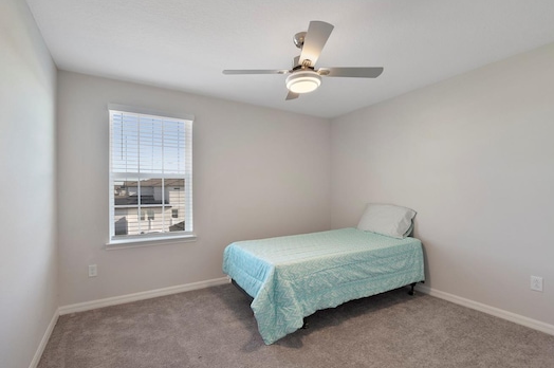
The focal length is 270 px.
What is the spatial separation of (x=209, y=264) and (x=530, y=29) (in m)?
3.80

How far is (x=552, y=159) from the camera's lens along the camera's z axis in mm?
2338

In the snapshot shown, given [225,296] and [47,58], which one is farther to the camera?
[225,296]

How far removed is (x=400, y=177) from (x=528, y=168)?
124 centimetres

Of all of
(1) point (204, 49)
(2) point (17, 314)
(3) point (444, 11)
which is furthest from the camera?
(1) point (204, 49)

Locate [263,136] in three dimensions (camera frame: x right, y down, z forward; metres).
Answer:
(-0.20, -0.67, 3.87)

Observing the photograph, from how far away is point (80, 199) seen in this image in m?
2.71

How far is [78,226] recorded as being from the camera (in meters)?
2.70

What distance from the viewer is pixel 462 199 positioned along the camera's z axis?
9.53 ft

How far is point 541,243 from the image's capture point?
2367 mm

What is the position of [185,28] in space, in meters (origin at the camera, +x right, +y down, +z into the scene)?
(-0.69, -1.17, 2.04)

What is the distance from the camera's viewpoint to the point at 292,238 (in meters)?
3.22

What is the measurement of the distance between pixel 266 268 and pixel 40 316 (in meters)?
1.78

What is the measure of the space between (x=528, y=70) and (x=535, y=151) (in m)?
0.74

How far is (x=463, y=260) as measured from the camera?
2.88 m

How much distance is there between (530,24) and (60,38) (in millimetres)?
3628

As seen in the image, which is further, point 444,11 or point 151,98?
point 151,98

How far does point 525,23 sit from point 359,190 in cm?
243

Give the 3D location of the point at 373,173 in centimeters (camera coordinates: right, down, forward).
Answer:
(138, -13, 386)

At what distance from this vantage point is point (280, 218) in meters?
4.01

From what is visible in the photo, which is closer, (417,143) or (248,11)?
(248,11)

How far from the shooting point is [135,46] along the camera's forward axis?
7.45 ft

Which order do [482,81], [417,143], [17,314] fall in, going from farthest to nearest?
[417,143], [482,81], [17,314]
